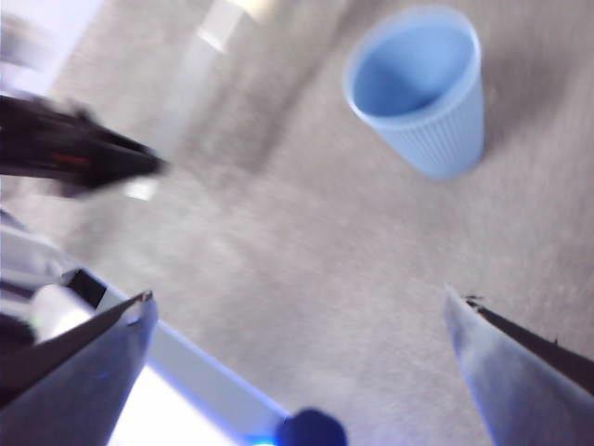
[INFO] fingertip distance (the cup) (mm): 226
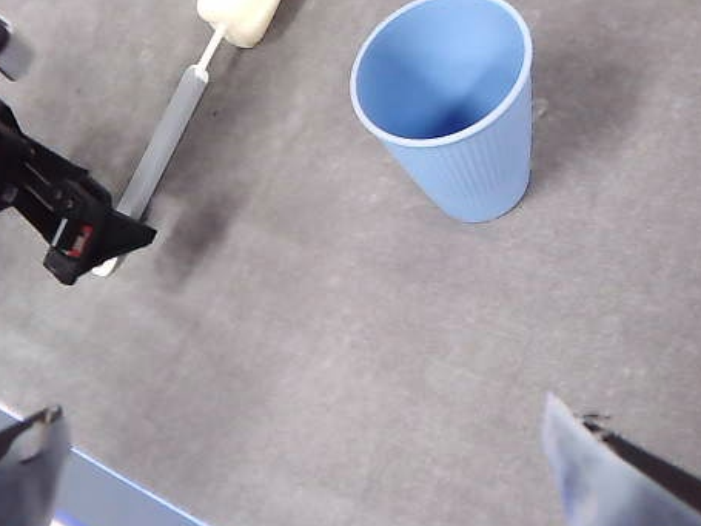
[INFO] fingertip distance (the cup) (mm): 275
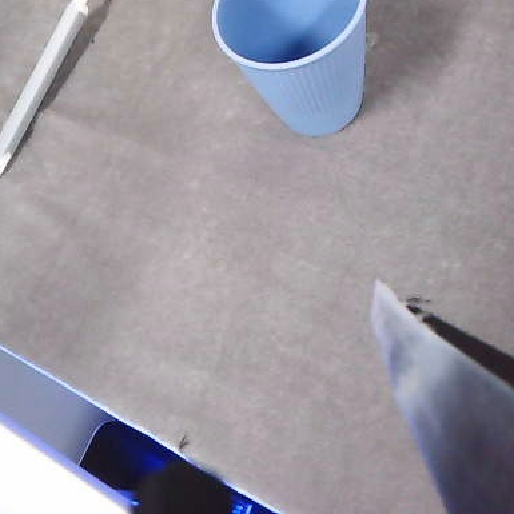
[INFO] fingertip distance (the cup) (mm): 280
